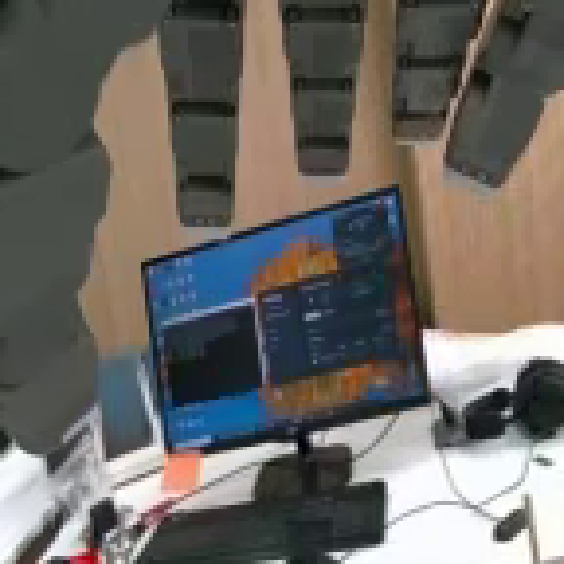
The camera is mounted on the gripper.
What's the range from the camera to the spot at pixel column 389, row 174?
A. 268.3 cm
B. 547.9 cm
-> A
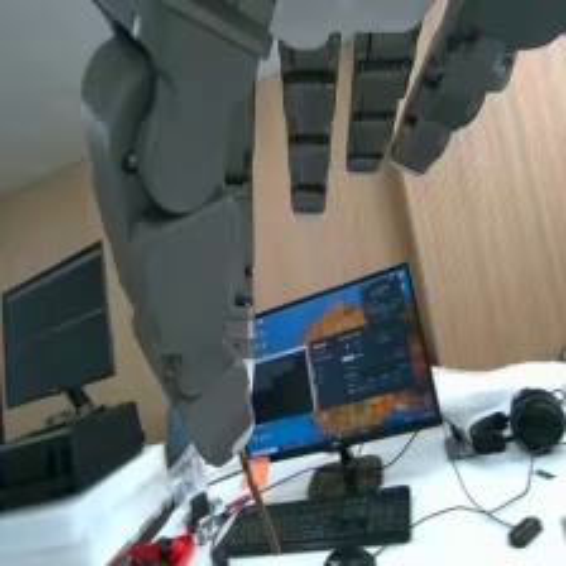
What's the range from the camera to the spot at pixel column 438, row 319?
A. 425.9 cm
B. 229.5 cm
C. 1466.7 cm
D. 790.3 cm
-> B
